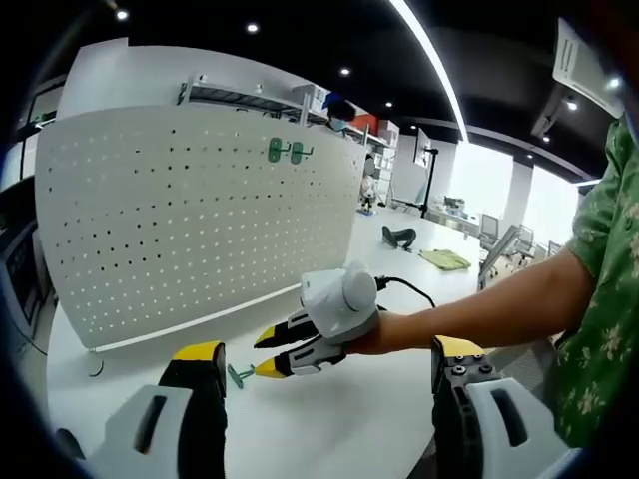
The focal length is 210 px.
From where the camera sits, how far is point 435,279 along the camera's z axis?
26.53 inches

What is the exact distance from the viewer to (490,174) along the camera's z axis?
3966mm

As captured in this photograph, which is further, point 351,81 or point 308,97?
point 351,81

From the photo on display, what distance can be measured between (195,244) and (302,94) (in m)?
3.108

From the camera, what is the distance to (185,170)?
0.238 meters

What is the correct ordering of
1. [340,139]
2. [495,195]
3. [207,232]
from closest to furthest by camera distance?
[207,232] < [340,139] < [495,195]

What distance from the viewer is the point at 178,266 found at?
0.909 ft

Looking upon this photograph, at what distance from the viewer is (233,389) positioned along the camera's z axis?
23.0cm

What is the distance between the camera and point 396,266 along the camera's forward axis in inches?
28.91

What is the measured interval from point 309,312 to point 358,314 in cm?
4.8

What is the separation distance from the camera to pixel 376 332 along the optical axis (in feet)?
0.712

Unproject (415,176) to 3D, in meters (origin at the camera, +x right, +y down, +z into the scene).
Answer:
(2.312, -1.742, 4.830)

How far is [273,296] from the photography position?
464 mm

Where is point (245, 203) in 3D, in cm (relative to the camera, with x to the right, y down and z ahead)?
(-13.6, -7.0, 33.6)

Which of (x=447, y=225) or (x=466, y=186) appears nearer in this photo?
(x=447, y=225)

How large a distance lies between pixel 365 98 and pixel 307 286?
4681mm

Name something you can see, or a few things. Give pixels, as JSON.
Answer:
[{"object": "long light strip", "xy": [435, 62]}]

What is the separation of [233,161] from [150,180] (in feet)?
0.442
